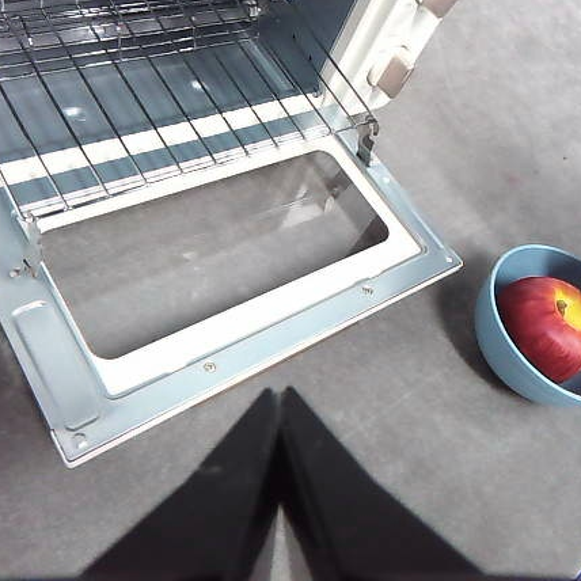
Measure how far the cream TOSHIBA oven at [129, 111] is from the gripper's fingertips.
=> 383 mm, roughly.
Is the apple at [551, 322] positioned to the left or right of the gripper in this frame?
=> It's right for the apple at [551, 322].
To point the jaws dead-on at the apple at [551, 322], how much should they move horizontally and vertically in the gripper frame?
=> Shift 178 mm right and 113 mm down.
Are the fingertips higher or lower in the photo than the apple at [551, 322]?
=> The fingertips are lower in the photo.
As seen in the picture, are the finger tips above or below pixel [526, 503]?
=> In the picture, the finger tips are above pixel [526, 503].
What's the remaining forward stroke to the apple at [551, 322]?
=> 263 mm.
